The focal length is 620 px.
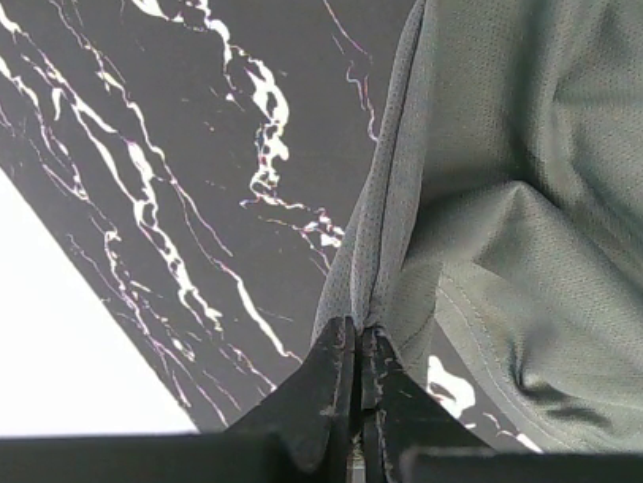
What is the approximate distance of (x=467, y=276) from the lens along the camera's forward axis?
0.228 meters

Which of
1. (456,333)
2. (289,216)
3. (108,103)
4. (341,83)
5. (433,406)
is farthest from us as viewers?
(108,103)

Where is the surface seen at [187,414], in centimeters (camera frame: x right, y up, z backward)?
(-9.6, -12.5, -45.1)

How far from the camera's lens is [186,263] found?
357 millimetres

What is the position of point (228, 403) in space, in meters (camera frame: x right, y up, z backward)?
(-0.060, -0.106, -0.407)

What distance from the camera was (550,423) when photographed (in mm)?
245

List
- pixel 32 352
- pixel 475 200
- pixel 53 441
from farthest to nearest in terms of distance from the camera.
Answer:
pixel 32 352 → pixel 475 200 → pixel 53 441

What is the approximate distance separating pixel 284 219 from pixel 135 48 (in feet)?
0.345

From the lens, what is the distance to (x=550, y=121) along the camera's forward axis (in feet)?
0.627

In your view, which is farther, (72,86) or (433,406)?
(72,86)

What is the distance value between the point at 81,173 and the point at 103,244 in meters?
0.050

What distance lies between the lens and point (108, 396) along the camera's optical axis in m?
0.477

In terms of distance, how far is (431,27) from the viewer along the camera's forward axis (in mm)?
178

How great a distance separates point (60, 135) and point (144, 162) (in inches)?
2.80

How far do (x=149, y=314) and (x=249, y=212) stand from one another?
14.7cm

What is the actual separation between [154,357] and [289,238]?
19.3cm

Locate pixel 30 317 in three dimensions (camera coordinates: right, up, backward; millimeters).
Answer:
(-211, -56, -463)

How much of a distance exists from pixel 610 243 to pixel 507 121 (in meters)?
0.054

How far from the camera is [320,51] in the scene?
0.766 ft

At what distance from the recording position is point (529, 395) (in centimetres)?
24.6

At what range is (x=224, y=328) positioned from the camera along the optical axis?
0.366 metres

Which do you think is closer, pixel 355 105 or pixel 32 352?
pixel 355 105

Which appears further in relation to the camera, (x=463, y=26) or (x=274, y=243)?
(x=274, y=243)
